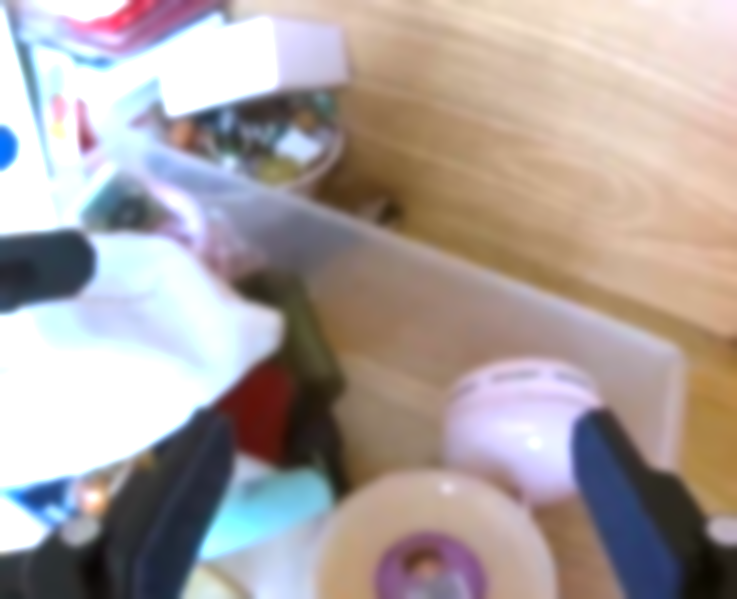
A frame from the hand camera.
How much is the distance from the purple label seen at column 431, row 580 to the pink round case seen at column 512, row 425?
6.1 cm
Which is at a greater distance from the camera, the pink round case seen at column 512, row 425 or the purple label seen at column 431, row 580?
The pink round case
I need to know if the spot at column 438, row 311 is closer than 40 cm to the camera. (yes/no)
Yes
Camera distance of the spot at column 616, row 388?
20.4 cm
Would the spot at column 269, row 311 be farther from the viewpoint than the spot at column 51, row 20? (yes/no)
No
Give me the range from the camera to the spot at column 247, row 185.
22.0 cm
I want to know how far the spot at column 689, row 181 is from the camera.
24.9 cm
